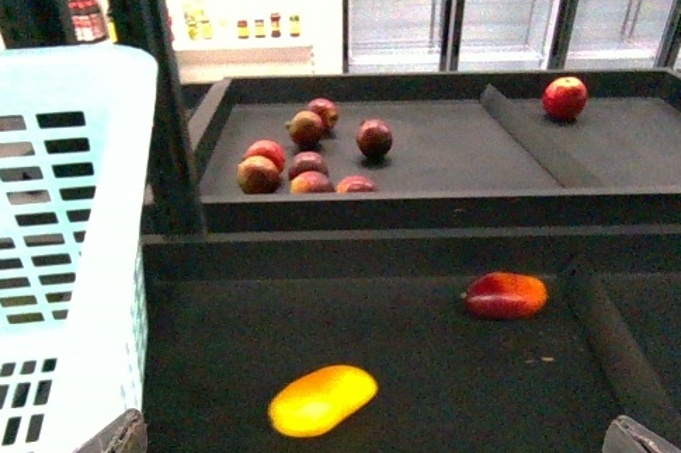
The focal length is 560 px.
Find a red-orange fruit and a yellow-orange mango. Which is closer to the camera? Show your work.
Red-orange fruit: at (507, 295), depth ~ 72.6 cm
Yellow-orange mango: at (322, 399), depth ~ 57.4 cm
Depths: 57.4 < 72.6
Closer to the camera: yellow-orange mango
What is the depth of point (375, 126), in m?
1.136
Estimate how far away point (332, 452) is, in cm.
57.0
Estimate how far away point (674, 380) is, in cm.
64.2
